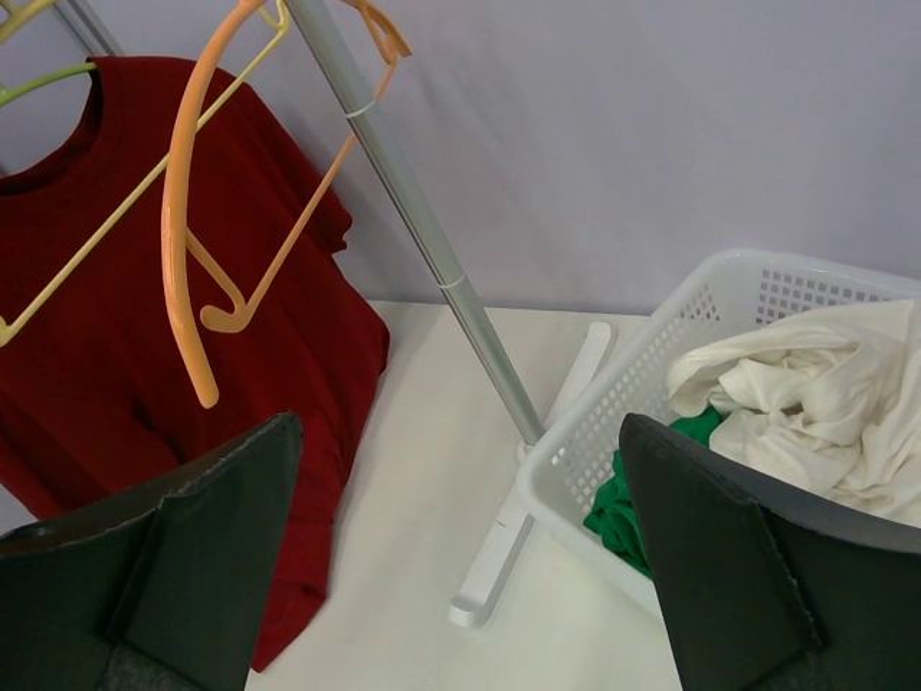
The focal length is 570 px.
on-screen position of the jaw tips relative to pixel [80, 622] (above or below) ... above
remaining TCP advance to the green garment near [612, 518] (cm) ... 9.4
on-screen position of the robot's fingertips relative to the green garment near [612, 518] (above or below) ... above
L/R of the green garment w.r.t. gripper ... right
